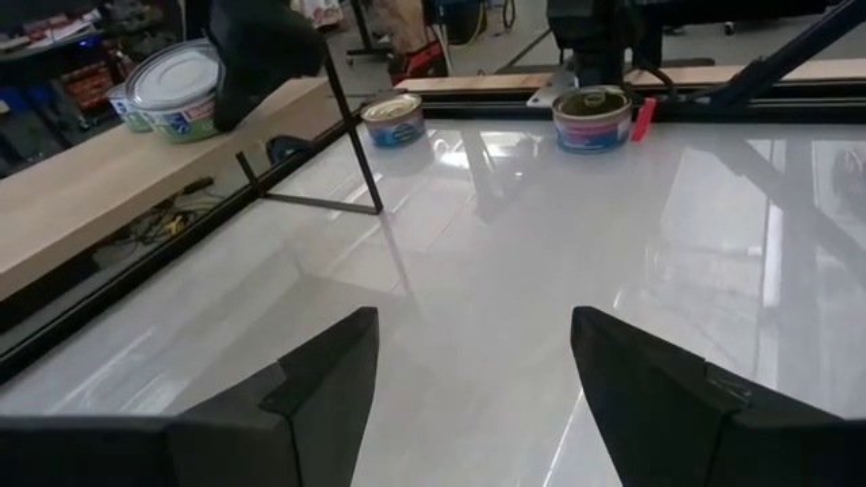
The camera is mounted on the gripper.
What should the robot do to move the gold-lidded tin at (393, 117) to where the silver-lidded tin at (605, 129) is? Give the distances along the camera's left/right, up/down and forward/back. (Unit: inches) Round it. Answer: 9 to the right / 2 down / 5 back
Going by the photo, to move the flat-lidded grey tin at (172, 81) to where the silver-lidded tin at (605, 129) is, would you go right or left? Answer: right
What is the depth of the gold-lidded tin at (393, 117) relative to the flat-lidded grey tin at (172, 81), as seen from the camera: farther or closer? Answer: farther
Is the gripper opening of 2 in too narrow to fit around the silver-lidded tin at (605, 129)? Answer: yes
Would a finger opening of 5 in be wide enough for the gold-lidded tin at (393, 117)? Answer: yes
